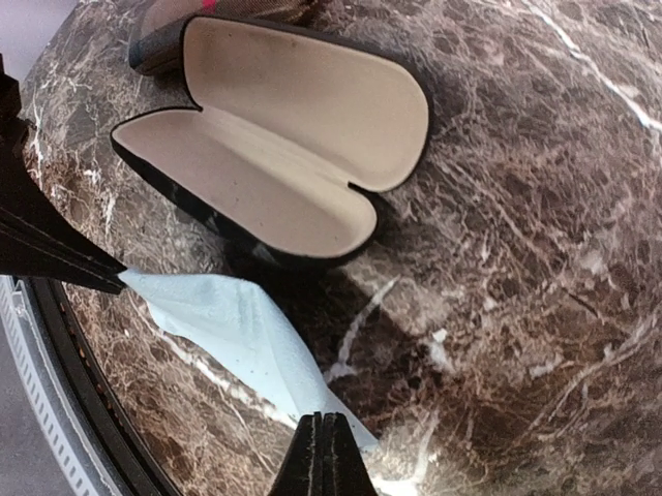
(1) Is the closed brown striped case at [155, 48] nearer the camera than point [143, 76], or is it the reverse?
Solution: the closed brown striped case at [155, 48]
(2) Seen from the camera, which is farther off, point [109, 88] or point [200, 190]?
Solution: point [109, 88]
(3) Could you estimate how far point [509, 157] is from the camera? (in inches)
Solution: around 5.6 inches
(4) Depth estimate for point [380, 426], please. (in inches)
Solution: around 5.6 inches
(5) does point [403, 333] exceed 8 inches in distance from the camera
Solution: no
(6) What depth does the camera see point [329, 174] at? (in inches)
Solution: around 6.3 inches
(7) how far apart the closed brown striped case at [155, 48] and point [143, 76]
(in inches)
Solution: around 2.1 inches
